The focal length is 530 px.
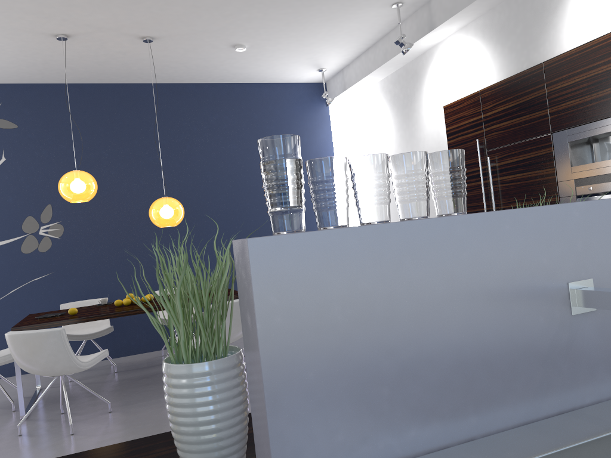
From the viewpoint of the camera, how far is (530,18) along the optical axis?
179 inches

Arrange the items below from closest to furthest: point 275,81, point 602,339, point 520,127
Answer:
1. point 602,339
2. point 520,127
3. point 275,81

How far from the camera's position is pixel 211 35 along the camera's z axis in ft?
18.4

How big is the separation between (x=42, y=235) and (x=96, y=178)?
0.94m

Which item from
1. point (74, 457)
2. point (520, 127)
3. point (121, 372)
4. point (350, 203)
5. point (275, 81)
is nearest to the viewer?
point (74, 457)

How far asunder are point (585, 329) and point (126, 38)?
5.47m

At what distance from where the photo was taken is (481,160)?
5232mm

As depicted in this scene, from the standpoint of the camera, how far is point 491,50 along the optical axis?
198 inches

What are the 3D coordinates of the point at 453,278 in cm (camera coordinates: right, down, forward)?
(26, 9, 92)

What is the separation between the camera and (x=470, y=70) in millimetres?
5333

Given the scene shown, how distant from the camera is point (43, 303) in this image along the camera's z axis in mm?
6413

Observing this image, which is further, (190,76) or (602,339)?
(190,76)

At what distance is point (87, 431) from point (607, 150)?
181 inches

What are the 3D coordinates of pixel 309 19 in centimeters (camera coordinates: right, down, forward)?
(5, -217, 550)

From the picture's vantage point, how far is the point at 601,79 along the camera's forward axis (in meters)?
3.91

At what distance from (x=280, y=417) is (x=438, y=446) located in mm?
293

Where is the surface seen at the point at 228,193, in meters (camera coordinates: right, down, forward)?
(-1.06, -0.49, 7.28)

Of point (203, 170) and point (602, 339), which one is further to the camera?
point (203, 170)

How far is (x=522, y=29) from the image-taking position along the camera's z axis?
465 centimetres

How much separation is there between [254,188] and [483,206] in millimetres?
3296

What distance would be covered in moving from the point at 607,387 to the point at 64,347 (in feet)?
12.5

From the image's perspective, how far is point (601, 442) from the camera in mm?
884

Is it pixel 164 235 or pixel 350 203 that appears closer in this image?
pixel 164 235
